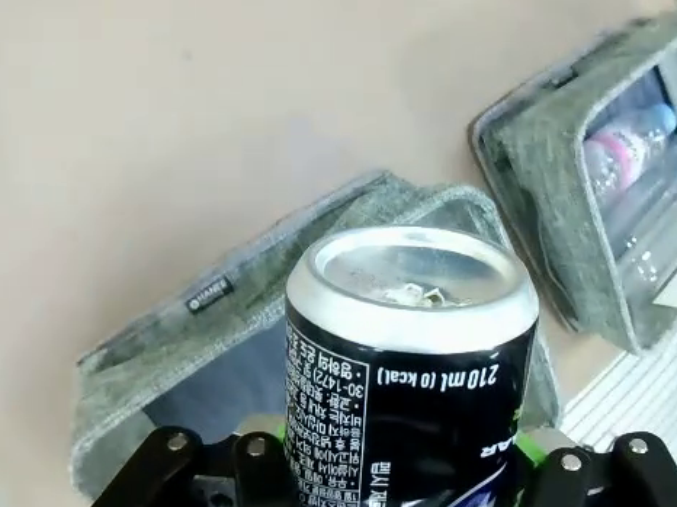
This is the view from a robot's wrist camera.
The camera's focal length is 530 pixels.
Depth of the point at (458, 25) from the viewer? about 39.5 centimetres
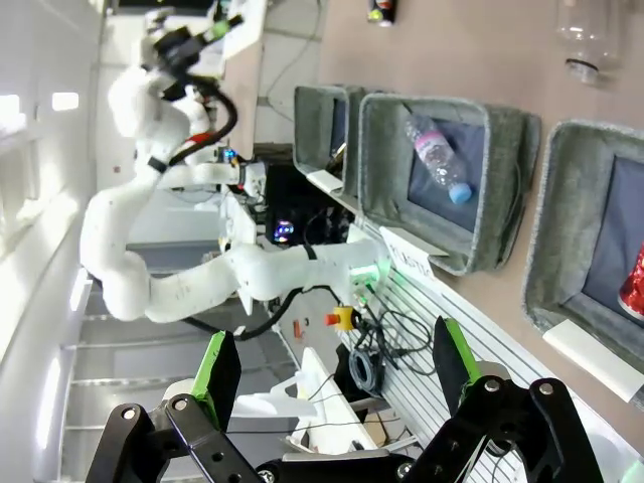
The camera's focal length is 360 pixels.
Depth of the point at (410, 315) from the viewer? about 89.8 centimetres
